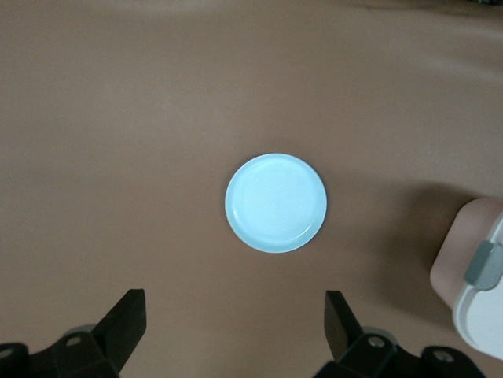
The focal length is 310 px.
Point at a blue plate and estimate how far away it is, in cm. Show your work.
Position in the image: (277, 194)
Opposite edges: (225, 203), (326, 203)
Apparent size = 326 - 225 = 101 px
Real size ≈ 18.7 cm
Depth = focal length · real size / apparent size = 310 · 18.7 / 101 = 57.4 cm
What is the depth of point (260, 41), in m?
0.545
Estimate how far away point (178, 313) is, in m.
0.629
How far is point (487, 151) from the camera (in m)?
0.536
